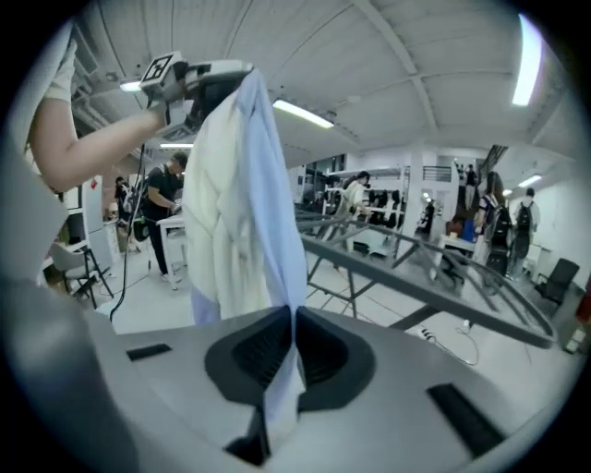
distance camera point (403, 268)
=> Estimated at 221.6 cm.
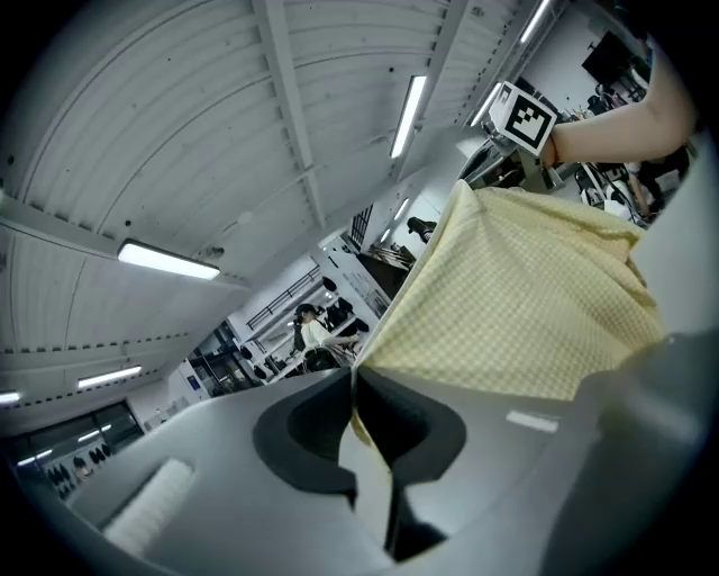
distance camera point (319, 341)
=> Estimated at 133.9 cm.
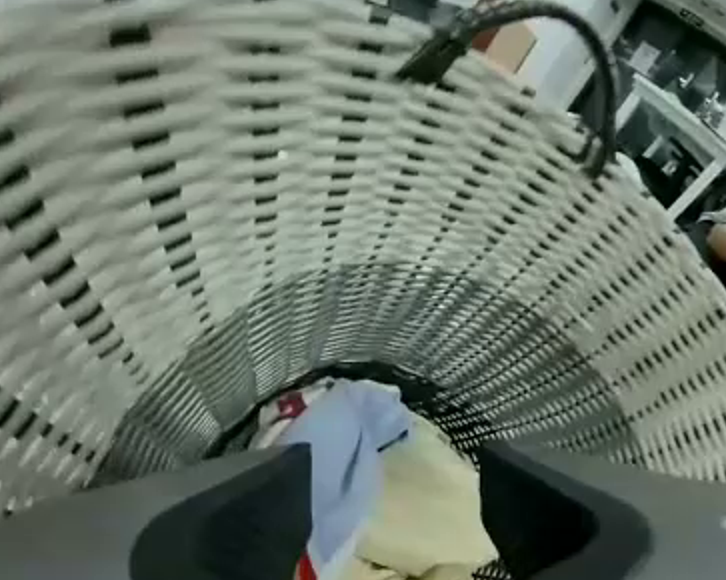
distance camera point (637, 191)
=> Estimated at 15.0 cm.
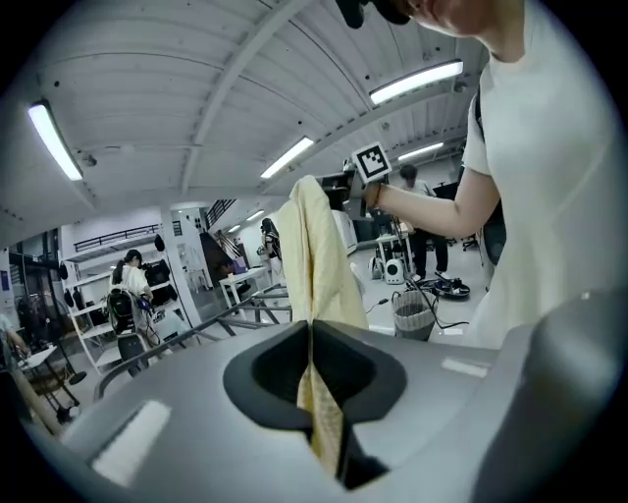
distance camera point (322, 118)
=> Estimated at 188.5 cm.
